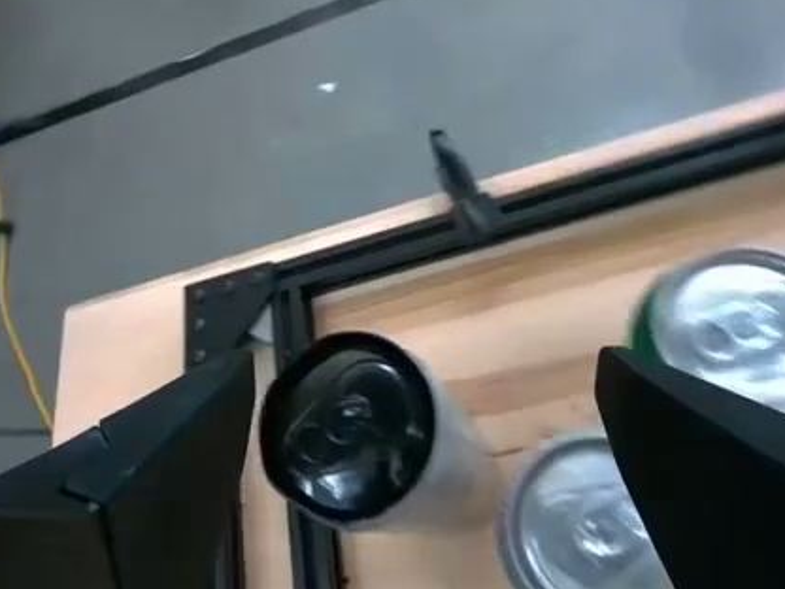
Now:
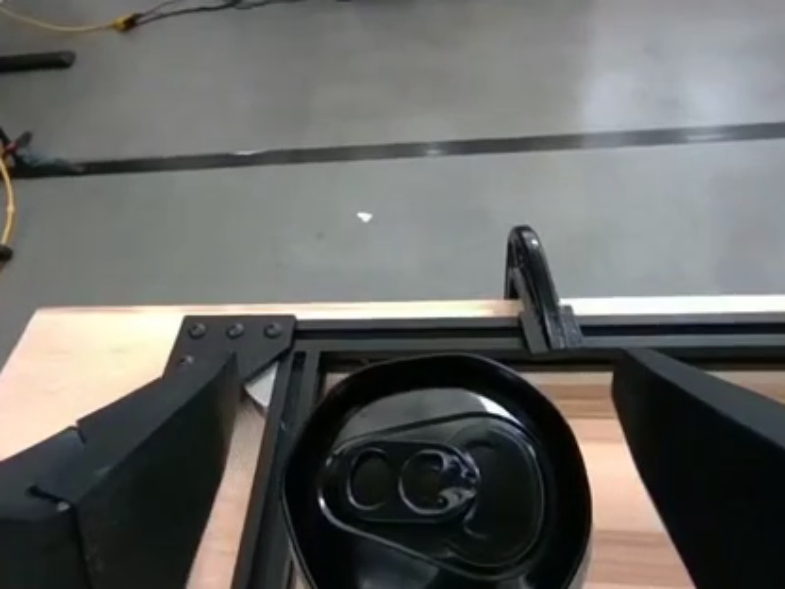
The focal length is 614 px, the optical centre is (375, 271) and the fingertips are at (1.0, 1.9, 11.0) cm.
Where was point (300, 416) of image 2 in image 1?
[296, 344]
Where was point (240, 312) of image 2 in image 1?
[227, 269]
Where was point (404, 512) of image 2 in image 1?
[337, 449]
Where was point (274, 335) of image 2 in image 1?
[258, 283]
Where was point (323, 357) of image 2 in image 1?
[303, 289]
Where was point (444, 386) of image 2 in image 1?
[346, 349]
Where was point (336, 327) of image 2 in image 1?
[305, 261]
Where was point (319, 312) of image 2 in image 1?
[291, 249]
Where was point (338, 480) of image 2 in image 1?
[294, 448]
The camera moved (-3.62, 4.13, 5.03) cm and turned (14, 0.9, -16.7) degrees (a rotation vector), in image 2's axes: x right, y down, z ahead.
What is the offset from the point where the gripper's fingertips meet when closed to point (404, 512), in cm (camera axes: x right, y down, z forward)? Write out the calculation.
In image 1: (337, 449)
Lens distortion: small
With the camera's turn undone = (337, 449) rotated by (-14, -0.9, 16.7) degrees = (244, 603)
Disparity in x = 244 - 404 = -160 px
Pixels from centre = 244 - 375 = -131 px
Depth = (focal length * move right - pixels from centre * move ahead) / disparity = (614 * (-3.62) - (-131) * 5.03) / (-160) = (-2222.68 - (-658.93)) / (-160) = -1563.75 / (-160) = 9.8 cm
Right of the camera = (x - centre x) * depth / focal length = (404 - 375) * 9.8 / 614 = 0.5 cm
Down from the camera = (y - centre y) * depth / focal length = (512 - 271) * 9.8 / 614 = 3.8 cm
From the fingertips = (right, down, depth) - fingertips = (0.5, 3.8, 9.8) - (1.0, 1.9, 11.0) = (-0.5, 1.9, -1.2) cm
Would closing now pinch that exact spot? maybe
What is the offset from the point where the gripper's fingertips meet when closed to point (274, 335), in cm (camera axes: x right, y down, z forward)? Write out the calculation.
In image 1: (258, 283)
Lens distortion: small
With the camera's turn undone = (258, 283) rotated by (-14, -0.9, 16.7) degrees = (224, 398)
Disparity in y = 398 - 335 = 63 px
Pixels from centre = 398 - 271 = 127 px
Depth = (focal length * move down - pixels from centre * move ahead) / disparity = (614 * 4.13 - 127 * 5.03) / 63 = (2535.82 - 638.81) / 63 = 1897.01 / 63 = 30.1 cm
Right of the camera = (x - centre x) * depth / focal length = (274 - 375) * 30.1 / 614 = -5.0 cm
Down from the camera = (y - centre y) * depth / focal length = (335 - 271) * 30.1 / 614 = 3.1 cm
From the fingertips = (right, down, depth) - fingertips = (-5.0, 3.1, 30.1) - (1.0, 1.9, 11.0) = (-6.0, 1.2, 19.1) cm
Would closing now pinch that exact spot? no
